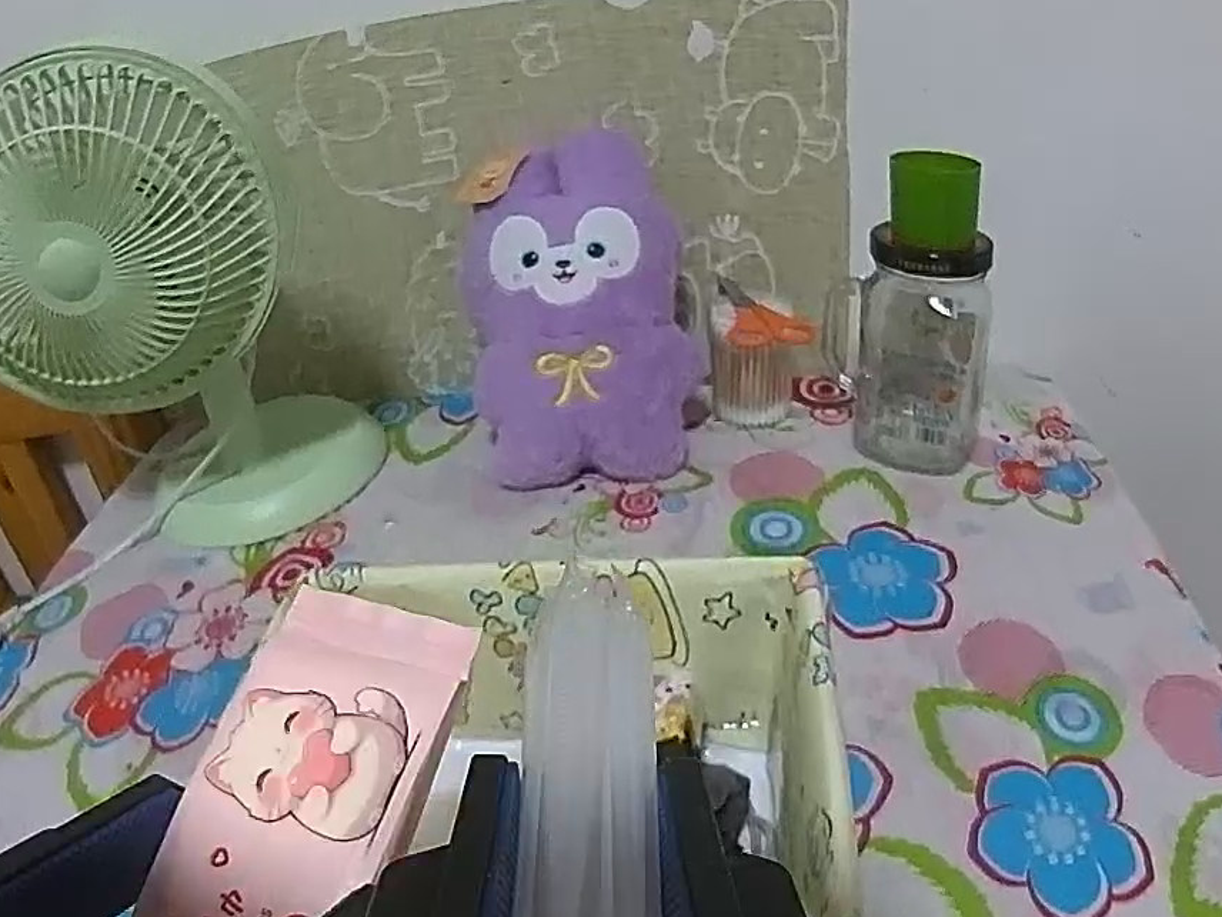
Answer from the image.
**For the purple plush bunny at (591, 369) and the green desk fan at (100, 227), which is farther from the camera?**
The purple plush bunny.

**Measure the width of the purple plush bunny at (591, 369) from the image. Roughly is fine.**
12 centimeters.

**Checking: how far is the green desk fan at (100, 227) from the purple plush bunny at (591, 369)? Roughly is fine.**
28 centimeters.

